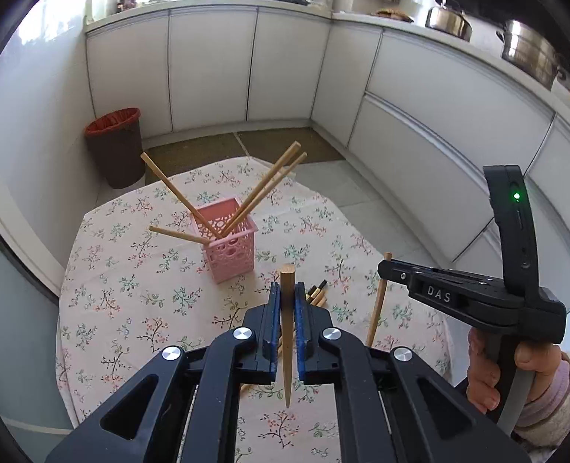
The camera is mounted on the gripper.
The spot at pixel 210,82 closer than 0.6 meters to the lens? No.
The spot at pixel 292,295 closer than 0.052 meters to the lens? No.
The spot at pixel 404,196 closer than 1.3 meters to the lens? Yes.
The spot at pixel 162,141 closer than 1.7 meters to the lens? Yes.
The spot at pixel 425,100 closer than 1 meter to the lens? Yes.
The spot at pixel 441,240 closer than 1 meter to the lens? Yes.
